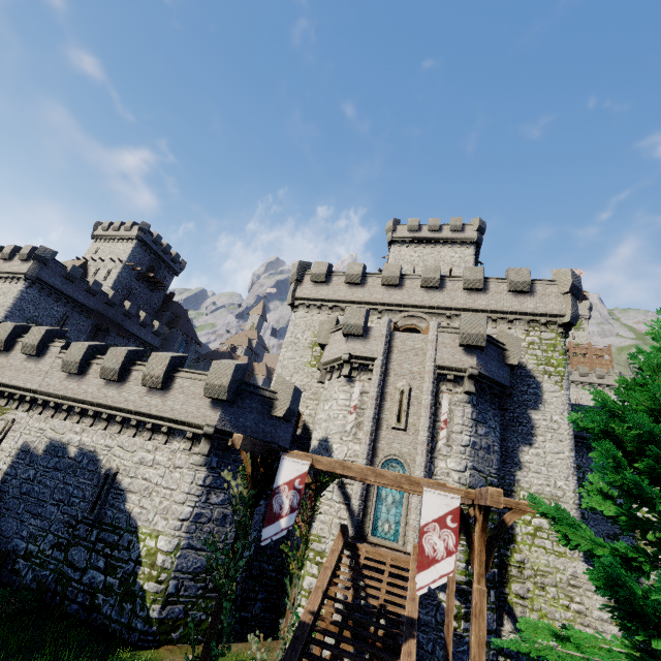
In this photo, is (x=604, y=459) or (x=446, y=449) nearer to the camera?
(x=604, y=459)

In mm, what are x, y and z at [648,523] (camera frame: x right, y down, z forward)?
(5676, 3442, 5906)

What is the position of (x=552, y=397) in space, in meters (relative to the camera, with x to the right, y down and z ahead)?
(13.56, 4.08, 20.23)

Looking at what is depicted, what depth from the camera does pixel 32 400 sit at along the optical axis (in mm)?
19562

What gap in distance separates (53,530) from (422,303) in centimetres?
2494

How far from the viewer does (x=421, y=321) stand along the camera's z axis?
24.5 m

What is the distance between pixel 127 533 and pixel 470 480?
16391 millimetres

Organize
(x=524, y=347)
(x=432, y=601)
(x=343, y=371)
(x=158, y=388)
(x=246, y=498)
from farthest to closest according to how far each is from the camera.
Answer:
(x=524, y=347) → (x=343, y=371) → (x=158, y=388) → (x=432, y=601) → (x=246, y=498)

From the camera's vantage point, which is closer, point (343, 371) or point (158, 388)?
point (158, 388)

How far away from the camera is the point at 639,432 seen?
539 centimetres

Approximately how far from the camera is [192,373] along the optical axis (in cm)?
1755

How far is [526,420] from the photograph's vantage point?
19969 mm

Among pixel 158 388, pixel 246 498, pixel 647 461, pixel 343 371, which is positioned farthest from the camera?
pixel 343 371

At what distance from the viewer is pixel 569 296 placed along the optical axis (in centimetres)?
2214

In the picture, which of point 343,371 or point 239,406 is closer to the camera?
point 239,406

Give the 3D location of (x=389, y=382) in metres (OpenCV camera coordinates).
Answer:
(3.49, 3.07, 19.42)

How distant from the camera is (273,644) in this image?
1530 centimetres

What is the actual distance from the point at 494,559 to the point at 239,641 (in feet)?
41.0

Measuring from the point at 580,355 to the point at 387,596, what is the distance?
2778 inches

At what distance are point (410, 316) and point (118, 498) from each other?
20.7 m

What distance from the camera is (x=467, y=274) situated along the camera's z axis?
958 inches

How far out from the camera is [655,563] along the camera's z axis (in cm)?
551

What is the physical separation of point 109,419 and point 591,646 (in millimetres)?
20441
